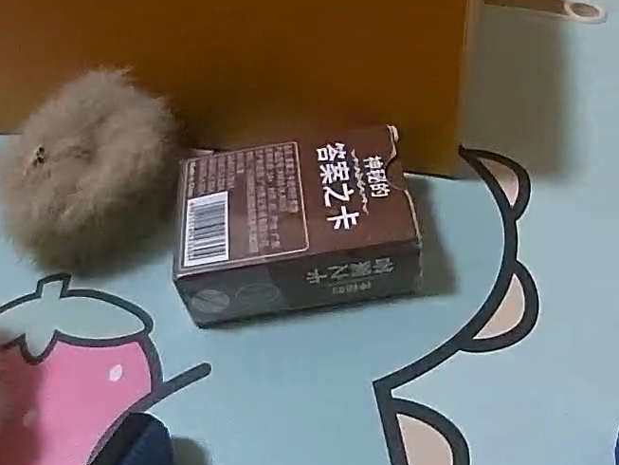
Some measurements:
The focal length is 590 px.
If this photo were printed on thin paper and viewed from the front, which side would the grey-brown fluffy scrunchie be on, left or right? Left.
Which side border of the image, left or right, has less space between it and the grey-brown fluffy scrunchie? Left.
